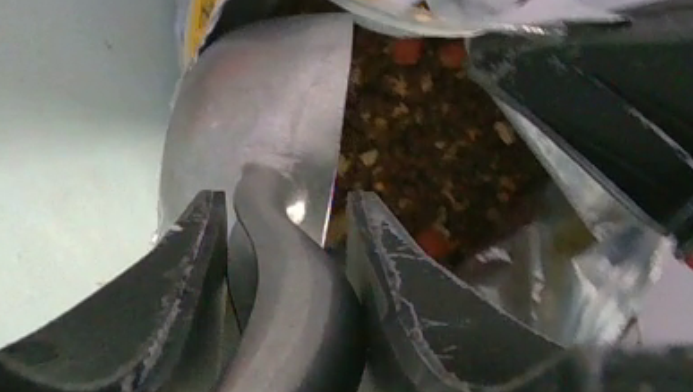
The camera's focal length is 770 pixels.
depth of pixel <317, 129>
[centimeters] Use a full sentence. The camera is separated from pixel <317, 129> by 16.6 centimeters.
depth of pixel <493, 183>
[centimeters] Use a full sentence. The camera is separated from pixel <493, 183> by 36.4 centimeters.
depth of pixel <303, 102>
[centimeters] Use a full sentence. The camera is separated from pixel <303, 102> by 17.0 centimeters.
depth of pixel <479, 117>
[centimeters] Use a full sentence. The camera is separated from pixel <479, 117> by 35.1 centimeters.
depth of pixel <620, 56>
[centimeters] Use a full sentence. The camera is separated from pixel <620, 56> by 22.3 centimeters.
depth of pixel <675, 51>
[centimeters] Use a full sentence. The camera is separated from pixel <675, 51> by 21.4 centimeters.
